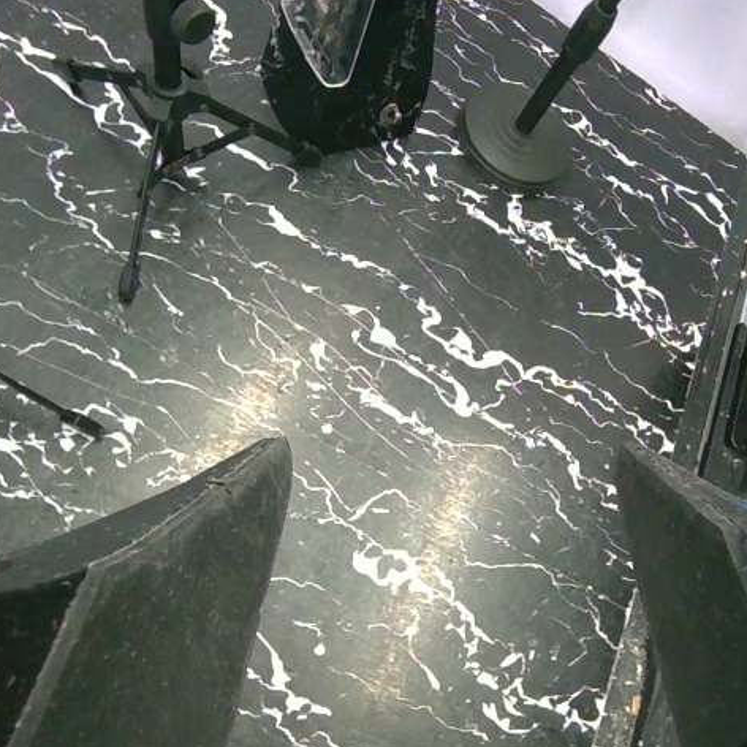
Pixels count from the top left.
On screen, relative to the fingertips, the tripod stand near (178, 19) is higher.
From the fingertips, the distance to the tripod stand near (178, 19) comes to 27.3 cm.
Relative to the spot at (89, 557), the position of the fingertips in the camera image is higher.
